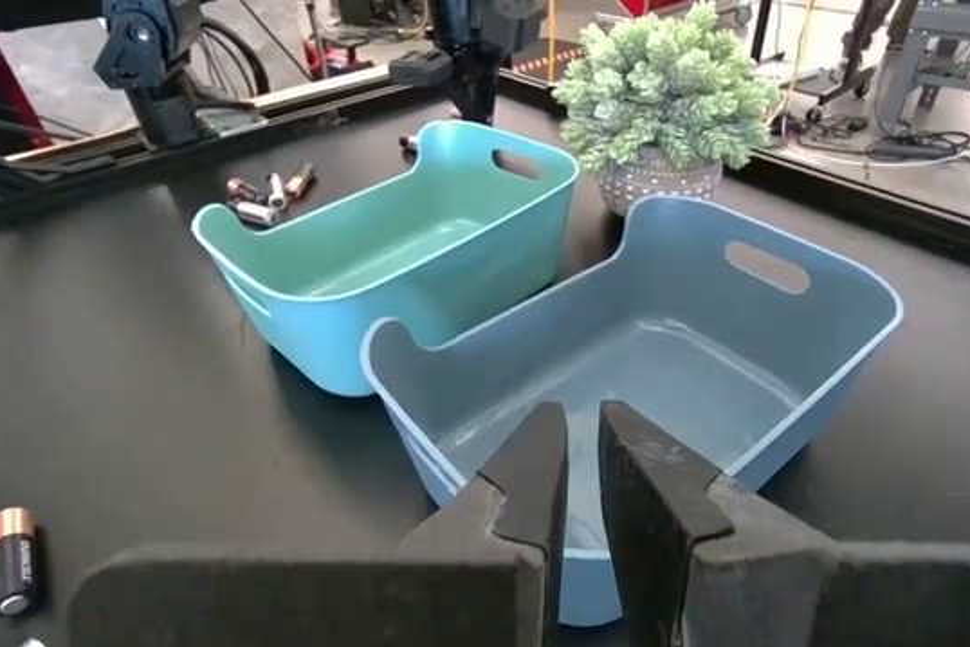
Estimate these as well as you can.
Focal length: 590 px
Operator: The dark battery at 15,577: nearer than 510 millimetres to the end effector's fingertips? Answer yes or no.
Robot: Yes.
